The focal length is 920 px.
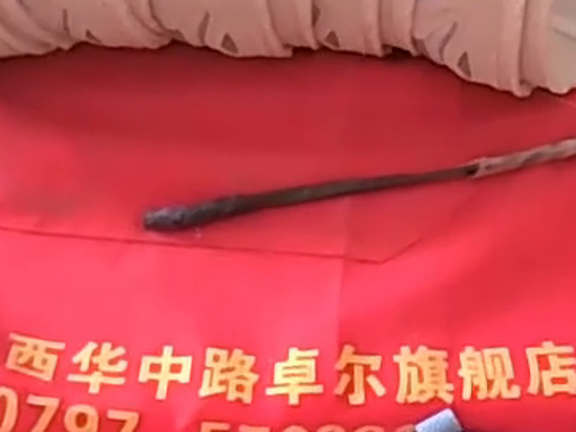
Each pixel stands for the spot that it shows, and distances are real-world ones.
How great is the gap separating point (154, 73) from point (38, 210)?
96 mm

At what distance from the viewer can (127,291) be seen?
401 mm

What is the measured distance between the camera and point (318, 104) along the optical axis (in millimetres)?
466

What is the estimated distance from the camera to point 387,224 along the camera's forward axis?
1.365ft

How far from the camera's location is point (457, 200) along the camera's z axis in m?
0.425

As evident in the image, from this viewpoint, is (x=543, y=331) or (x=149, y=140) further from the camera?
(x=149, y=140)

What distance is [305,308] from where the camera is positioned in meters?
0.391

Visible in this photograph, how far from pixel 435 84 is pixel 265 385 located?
7.21 inches

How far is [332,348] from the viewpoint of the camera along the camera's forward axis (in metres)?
0.379

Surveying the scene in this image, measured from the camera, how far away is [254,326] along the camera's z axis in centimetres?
38.9

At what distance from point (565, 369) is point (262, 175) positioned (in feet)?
0.534

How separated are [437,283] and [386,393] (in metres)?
0.053

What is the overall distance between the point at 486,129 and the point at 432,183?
4.6cm

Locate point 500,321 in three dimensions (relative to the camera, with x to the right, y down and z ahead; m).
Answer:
(0.089, 0.043, 0.391)

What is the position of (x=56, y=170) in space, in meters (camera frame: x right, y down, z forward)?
(-0.108, -0.022, 0.435)

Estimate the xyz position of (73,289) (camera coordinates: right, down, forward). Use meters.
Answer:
(-0.091, 0.030, 0.400)

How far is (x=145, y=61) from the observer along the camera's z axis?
0.473 metres

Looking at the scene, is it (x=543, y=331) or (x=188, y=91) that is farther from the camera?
(x=188, y=91)

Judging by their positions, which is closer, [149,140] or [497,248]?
[497,248]

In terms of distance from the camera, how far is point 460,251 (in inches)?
15.98

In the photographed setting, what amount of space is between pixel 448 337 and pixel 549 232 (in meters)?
0.070
